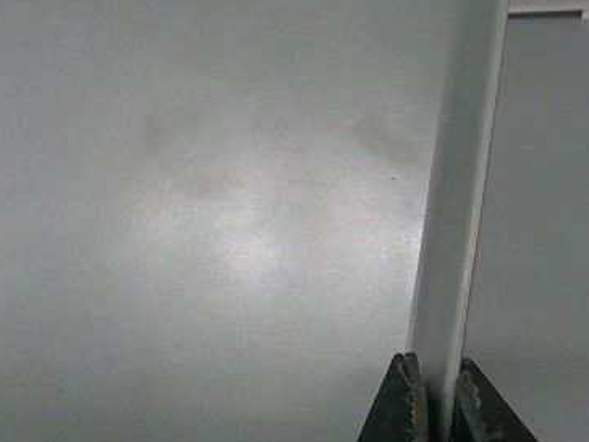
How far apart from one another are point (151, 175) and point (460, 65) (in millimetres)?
61

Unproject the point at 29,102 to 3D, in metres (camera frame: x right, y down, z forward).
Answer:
(-0.053, -0.024, 0.139)

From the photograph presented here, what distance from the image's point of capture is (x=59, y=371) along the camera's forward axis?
0.121 m

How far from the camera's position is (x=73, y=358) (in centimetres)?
12.1

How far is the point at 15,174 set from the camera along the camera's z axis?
0.134 meters

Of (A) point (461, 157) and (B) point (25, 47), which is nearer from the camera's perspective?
(A) point (461, 157)

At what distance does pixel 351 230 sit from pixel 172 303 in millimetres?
35

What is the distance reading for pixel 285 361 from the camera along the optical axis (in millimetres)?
111

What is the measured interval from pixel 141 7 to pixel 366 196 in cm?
6.4

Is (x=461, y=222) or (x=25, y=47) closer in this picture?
(x=461, y=222)

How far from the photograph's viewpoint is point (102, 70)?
0.136 metres

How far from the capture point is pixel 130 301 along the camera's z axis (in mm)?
121

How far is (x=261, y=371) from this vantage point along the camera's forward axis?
0.367ft

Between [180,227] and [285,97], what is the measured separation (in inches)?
1.23

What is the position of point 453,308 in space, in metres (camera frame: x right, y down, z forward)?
(0.023, 0.013, 0.094)

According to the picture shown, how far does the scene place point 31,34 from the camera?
144 millimetres

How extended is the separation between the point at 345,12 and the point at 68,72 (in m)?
0.058

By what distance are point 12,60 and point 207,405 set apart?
0.084 metres

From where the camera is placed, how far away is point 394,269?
4.35 inches

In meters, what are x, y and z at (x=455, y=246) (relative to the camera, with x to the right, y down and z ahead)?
(0.026, 0.004, 0.101)

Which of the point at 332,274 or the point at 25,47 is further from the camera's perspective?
the point at 25,47
